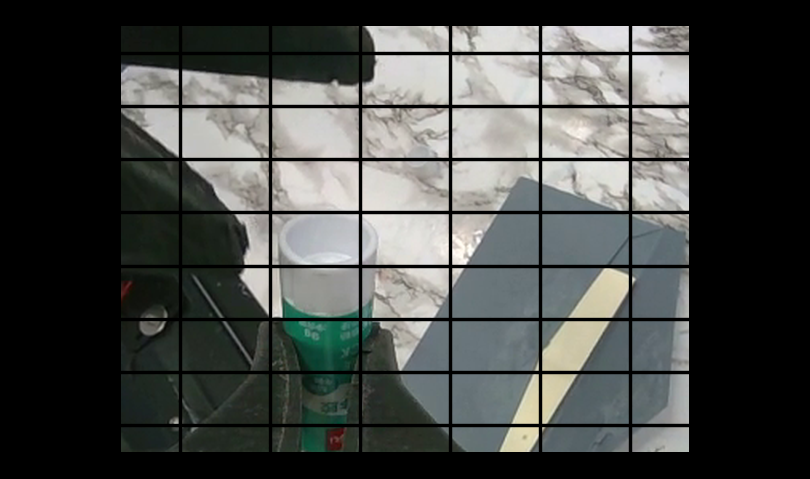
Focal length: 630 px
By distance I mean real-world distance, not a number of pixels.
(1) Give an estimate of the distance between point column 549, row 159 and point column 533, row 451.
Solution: ~0.213 m
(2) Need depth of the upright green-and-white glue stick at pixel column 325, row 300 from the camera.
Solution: ~0.120 m
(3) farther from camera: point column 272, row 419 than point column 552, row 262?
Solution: no
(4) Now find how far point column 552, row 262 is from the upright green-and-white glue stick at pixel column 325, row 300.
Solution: ~0.345 m
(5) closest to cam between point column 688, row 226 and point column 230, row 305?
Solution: point column 688, row 226
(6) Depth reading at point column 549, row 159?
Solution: ~0.481 m
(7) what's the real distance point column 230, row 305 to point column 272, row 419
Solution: ~0.466 m
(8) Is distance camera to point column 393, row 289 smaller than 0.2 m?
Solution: no
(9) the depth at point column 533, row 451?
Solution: ~0.393 m
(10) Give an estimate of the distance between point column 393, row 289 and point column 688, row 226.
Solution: ~0.208 m
